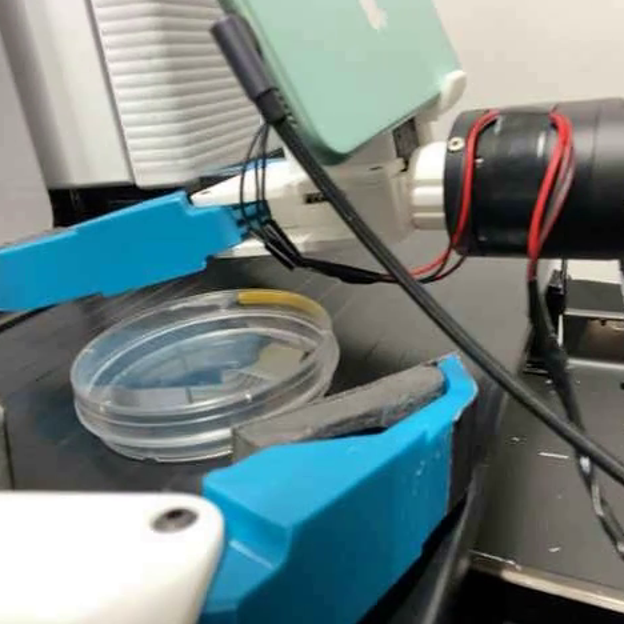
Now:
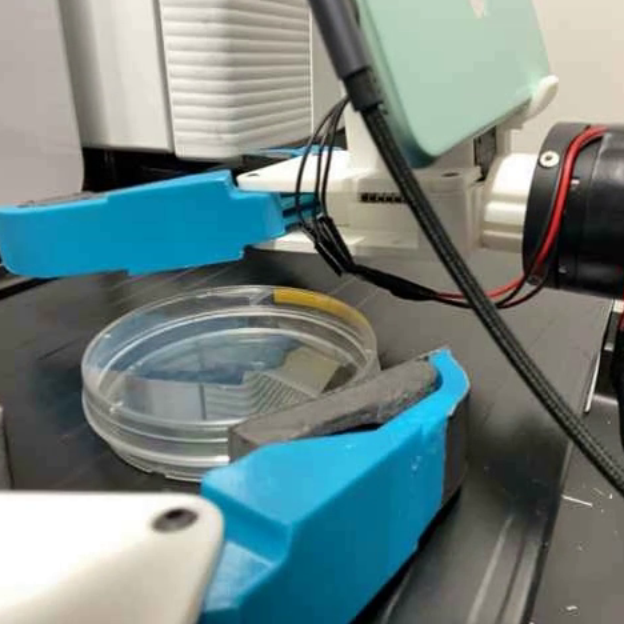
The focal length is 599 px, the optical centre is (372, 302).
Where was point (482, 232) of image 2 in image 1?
[411, 216]
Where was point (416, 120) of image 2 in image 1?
[323, 126]
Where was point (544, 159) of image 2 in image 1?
[452, 144]
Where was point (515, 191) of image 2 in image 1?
[433, 175]
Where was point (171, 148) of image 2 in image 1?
[131, 180]
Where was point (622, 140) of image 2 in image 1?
[512, 120]
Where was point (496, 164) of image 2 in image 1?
[416, 154]
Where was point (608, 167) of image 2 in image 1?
[504, 144]
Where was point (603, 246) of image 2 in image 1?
[509, 212]
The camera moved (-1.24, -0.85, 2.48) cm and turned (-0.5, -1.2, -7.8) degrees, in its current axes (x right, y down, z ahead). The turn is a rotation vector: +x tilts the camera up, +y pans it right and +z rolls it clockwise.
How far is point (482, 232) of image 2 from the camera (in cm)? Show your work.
In image 1: (411, 216)
Lens distortion: small
With the camera's turn undone = (411, 216) rotated by (0.5, 1.2, 7.8) degrees = (435, 217)
Shift in x = 435 - 482 = -47 px
Pixels from centre = 435 - 372 = 63 px
Depth = (focal length × move right - pixels from centre × move ahead) / shift = (599 × (-1.24) - 63 × 2.48) / (-47) = (-742.76 - 156.24) / (-47) = -899 / (-47) = 19.1 cm
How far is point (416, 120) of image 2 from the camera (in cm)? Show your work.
In image 1: (323, 126)
Lens distortion: small
With the camera's turn undone = (323, 126) rotated by (0.5, 1.2, 7.8) degrees = (360, 116)
Shift in x = 360 - 416 = -56 px
Pixels from centre = 360 - 372 = -12 px
Depth = (focal length × move right - pixels from centre × move ahead) / shift = (599 × (-1.24) - (-12) × 2.48) / (-56) = (-742.76 - (-29.76)) / (-56) = -713 / (-56) = 12.7 cm
